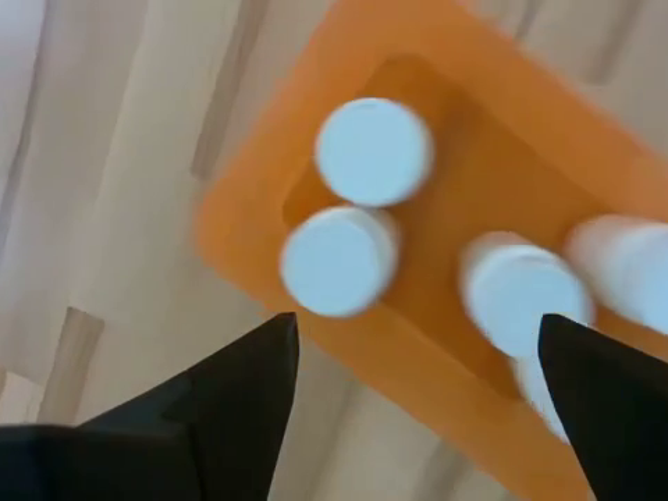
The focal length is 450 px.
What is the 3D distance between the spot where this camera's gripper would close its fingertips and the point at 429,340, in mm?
134

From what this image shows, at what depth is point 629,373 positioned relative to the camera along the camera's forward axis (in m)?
0.07

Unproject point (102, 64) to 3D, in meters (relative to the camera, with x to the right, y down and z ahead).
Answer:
(-0.119, -0.096, 0.246)

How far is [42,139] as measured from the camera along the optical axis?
259 millimetres

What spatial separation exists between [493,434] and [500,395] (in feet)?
0.08

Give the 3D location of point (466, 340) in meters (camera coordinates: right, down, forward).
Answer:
(0.070, 0.047, 0.231)

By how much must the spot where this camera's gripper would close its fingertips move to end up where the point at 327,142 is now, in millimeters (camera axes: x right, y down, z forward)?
(-23, -57, 49)

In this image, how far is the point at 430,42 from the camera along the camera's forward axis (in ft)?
0.70

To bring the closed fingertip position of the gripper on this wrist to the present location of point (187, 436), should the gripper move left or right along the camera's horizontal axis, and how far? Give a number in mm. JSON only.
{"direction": "left", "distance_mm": 40}

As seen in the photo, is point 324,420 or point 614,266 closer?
point 614,266

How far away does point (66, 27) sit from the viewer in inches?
9.69

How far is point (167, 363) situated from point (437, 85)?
0.21 m

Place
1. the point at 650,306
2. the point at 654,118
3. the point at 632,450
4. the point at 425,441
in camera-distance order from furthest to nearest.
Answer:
the point at 425,441 → the point at 654,118 → the point at 650,306 → the point at 632,450

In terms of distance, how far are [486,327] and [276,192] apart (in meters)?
0.13

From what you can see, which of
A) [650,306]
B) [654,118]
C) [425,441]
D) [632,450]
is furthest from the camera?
[425,441]

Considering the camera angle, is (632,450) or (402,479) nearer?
(632,450)

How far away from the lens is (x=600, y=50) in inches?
7.79

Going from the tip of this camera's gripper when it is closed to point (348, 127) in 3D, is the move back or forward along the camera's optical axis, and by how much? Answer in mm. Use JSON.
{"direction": "forward", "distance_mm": 46}

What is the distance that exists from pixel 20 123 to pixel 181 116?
0.302 ft

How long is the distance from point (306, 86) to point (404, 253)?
9.7cm

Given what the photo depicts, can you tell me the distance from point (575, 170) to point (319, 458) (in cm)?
20.9

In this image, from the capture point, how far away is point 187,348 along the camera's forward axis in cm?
26.4

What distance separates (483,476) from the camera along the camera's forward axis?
0.24 metres

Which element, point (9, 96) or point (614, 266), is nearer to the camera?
point (614, 266)

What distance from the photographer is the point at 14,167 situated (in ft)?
0.87

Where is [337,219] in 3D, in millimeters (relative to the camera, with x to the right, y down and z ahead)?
(2, -11, 160)

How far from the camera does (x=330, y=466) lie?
259 mm
